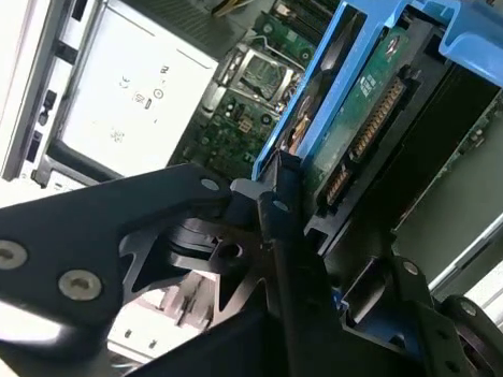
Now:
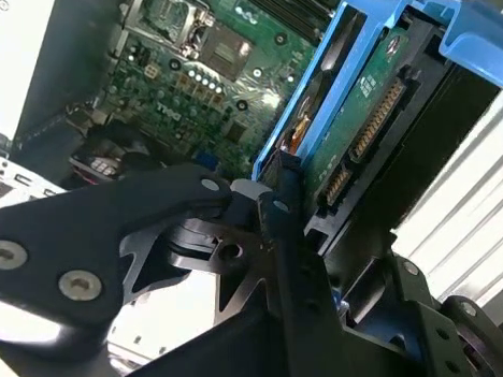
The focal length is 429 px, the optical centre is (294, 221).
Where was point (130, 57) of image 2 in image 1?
[227, 113]
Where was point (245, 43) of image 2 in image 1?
hidden
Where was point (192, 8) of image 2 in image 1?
[290, 70]
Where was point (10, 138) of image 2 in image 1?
hidden
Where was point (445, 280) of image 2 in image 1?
[498, 310]
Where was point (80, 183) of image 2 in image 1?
hidden
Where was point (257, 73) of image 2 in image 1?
hidden
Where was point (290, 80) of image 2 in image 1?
hidden
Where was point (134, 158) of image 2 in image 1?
hidden
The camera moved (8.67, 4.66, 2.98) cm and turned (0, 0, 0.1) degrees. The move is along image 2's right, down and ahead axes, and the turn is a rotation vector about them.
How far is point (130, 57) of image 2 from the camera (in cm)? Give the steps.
Match in image 1: (227, 113)
Lens distortion: small
With the camera's turn undone = (227, 113) rotated by (0, 0, -0.1) degrees = (227, 113)
Parallax in x = 227 − 130 = 97 px
Pixels from centre = 227 − 294 = -67 px
Depth = (focal length × move right − pixels from centre × move ahead) ÷ parallax = (429 × 8.67 − (-67) × 2.98) ÷ 97 = (3719.43 − (-199.66)) ÷ 97 = 3919.09 ÷ 97 = 40.4 cm
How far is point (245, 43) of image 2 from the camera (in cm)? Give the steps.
Match in image 1: hidden, so can't triangulate
Depth by eye ≈ 39.9 cm
